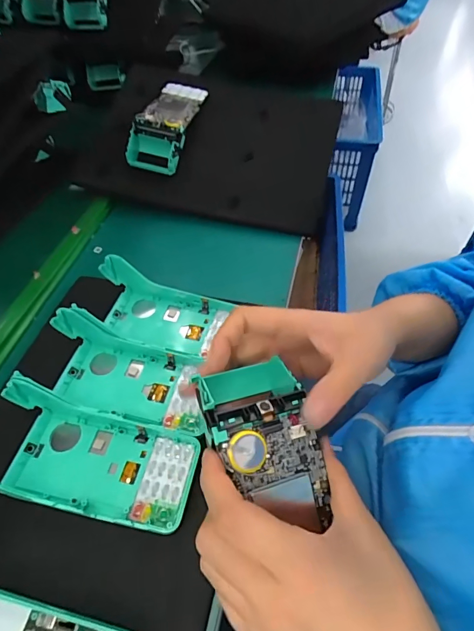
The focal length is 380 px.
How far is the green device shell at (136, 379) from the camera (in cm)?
34.6
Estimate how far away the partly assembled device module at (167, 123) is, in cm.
54.2
